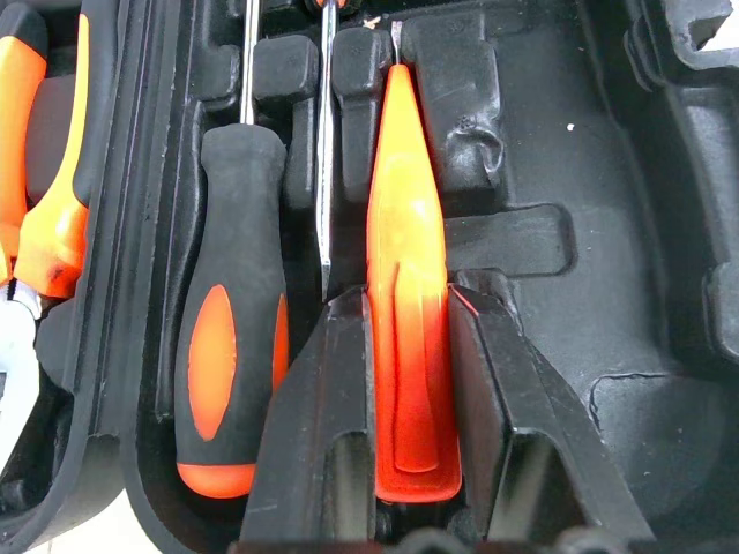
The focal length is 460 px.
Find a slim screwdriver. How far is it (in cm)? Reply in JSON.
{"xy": [407, 289], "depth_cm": 9.1}
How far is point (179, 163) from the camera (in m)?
0.122
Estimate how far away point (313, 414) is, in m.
0.063
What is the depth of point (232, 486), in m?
0.097
